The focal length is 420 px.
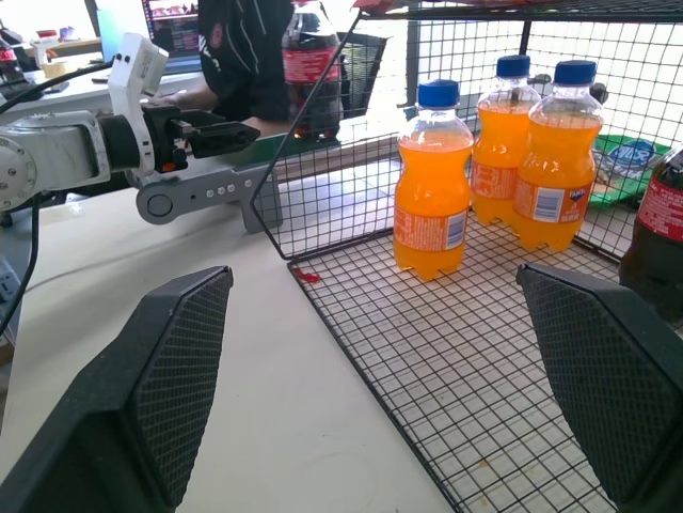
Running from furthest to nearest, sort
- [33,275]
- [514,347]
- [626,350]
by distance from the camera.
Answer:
[33,275] > [514,347] > [626,350]

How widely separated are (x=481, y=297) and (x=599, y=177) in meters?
0.262

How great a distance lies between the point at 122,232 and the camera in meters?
0.497

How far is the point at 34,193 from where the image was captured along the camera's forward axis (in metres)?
0.333

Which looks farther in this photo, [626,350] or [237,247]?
[237,247]

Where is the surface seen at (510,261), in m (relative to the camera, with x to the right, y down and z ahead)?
(0.160, 0.006, 0.389)

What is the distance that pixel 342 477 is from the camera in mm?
230

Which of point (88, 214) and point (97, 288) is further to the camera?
point (88, 214)

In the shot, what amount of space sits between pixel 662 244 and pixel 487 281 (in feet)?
0.414

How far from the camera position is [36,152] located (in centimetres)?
32.5

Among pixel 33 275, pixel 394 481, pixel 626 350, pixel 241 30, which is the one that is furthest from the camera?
pixel 241 30

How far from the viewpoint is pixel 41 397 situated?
11.63 inches

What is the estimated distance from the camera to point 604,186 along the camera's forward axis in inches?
18.63

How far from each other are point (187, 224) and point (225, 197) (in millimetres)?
95

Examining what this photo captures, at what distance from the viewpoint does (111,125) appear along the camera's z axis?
36.5cm

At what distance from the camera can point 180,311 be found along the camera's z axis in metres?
0.071

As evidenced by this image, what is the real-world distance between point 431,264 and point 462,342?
0.076 m

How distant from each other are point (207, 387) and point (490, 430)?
218 mm

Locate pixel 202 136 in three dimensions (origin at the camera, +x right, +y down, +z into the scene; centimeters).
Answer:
(-12.9, -11.4, 40.4)

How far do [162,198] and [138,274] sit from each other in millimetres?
82

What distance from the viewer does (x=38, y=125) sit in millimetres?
333

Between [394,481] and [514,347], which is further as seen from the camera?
[514,347]

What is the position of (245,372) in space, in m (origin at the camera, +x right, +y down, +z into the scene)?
(-0.064, 0.083, 0.299)
